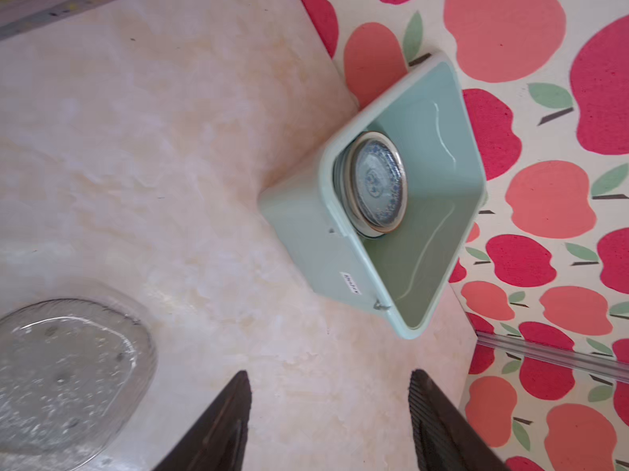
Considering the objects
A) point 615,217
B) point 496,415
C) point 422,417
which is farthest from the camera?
point 496,415

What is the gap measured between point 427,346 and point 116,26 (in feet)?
2.69

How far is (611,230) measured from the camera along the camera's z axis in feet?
1.52

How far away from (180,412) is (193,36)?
456 millimetres

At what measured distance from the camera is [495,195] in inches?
21.22

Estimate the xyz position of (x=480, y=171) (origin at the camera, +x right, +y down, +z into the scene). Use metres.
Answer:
(0.312, -0.112, 0.477)

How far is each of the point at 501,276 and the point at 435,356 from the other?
0.27 metres

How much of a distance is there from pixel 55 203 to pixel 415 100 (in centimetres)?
52.1

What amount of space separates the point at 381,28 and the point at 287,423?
629 mm

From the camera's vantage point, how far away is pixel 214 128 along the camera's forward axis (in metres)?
0.38

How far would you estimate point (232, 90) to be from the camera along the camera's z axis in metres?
0.40

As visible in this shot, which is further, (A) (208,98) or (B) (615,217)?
(B) (615,217)

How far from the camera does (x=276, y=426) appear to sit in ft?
1.40

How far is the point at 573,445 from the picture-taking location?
2.088 ft

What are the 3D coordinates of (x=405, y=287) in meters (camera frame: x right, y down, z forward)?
(0.139, 0.073, 0.399)

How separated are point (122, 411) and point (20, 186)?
0.24 metres

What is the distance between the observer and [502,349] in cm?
86.6

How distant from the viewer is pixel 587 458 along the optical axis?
60.8 centimetres

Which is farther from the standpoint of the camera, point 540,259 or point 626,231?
point 540,259

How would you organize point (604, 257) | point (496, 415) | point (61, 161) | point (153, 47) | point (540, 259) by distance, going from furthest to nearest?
1. point (496, 415)
2. point (540, 259)
3. point (604, 257)
4. point (153, 47)
5. point (61, 161)

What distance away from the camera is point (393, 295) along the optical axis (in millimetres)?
398

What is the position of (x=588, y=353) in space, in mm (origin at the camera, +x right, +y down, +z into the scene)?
(767, 309, 700)

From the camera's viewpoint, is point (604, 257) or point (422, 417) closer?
point (422, 417)
